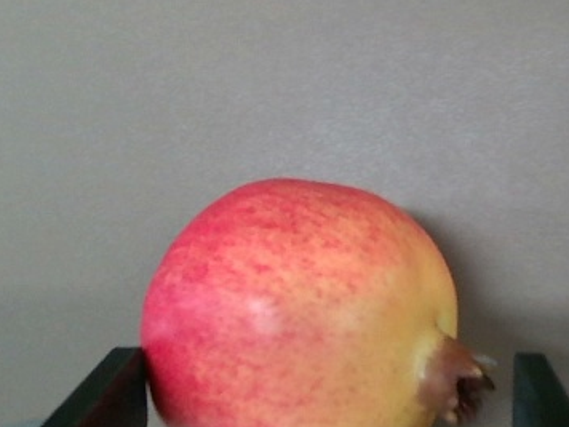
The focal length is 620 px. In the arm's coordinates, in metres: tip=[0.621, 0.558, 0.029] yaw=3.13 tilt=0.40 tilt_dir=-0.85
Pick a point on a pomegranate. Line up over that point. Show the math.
Pomegranate: at (307, 360)
Spot straight below the gripper: (337, 365)
Error right in the picture ≈ 0.007 m, ignoring height (the point only appears left of the landing spot because of the viewpoint)
Error up in the picture ≈ 0.008 m
Picture right, in the arm's axes = (cos(yaw), sin(yaw)) = (cos(3.13), sin(3.13)) = (-1.000, 0.012)
Picture up, in the arm's axes = (-sin(yaw), cos(yaw)) = (-0.012, -1.000)
Move = error right * picture right + error up * picture up = 0.007 * (-1.000, 0.012) + 0.008 * (-0.012, -1.000) = (-0.007, -0.008) m
Target = tip + move = (0.621, 0.558) + (-0.007, -0.008) = (0.614, 0.550) m
Length of the move = sqrt((-0.007)^2 + (-0.008)^2) = 0.011 m
Lined up before moving (within 0.02 m)? 0.011 < 0.02, so yes
